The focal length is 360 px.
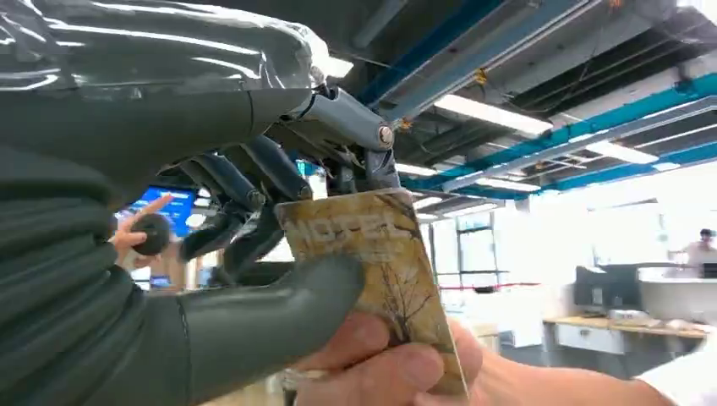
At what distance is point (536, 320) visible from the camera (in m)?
2.237

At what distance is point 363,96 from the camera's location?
333.2 cm
